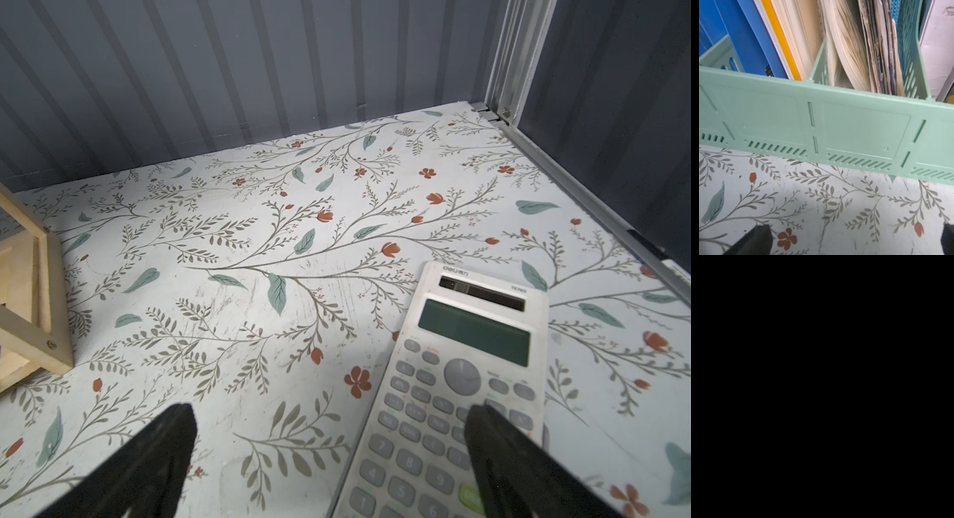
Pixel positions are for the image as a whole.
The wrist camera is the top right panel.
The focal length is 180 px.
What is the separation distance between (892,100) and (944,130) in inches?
1.79

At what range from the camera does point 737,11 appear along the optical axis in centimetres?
16.0

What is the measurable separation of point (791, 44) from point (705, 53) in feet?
0.206

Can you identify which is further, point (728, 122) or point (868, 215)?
point (728, 122)

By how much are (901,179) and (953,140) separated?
0.066 meters

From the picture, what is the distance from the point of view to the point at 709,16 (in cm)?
15.3

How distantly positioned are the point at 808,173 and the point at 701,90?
0.344 feet

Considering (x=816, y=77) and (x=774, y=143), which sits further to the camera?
(x=774, y=143)

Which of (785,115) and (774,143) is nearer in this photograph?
(785,115)

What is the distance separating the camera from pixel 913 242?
138mm

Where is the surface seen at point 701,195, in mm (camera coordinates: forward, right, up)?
(178, -107, -56)

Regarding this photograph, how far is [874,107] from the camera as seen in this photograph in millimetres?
118

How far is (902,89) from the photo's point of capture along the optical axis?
0.519 feet

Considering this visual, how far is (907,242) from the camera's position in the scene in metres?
0.138

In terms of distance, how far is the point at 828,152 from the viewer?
17.0 centimetres

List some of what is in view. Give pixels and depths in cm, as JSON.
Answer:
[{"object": "mint-green file organizer", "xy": [848, 132], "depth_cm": 14.2}]

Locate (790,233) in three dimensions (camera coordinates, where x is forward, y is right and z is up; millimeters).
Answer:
(151, -28, -80)

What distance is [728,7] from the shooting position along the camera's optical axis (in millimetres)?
154
